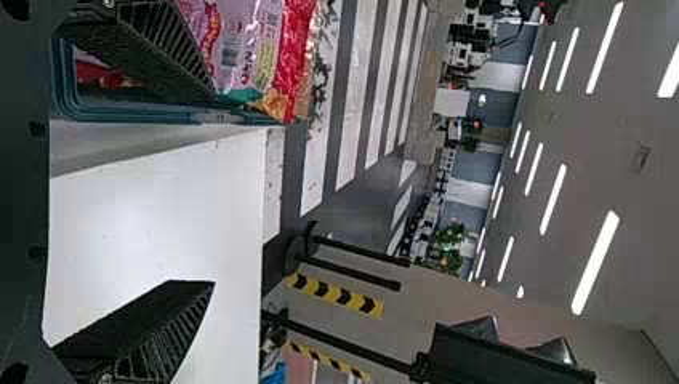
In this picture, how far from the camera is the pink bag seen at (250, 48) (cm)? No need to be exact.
32 cm

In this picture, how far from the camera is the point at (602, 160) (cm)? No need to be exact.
420 cm

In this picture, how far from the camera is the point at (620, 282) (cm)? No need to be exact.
313 cm

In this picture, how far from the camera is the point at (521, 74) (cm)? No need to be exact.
1334 cm

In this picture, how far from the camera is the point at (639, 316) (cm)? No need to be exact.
274 cm

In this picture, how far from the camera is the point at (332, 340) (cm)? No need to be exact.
182 cm

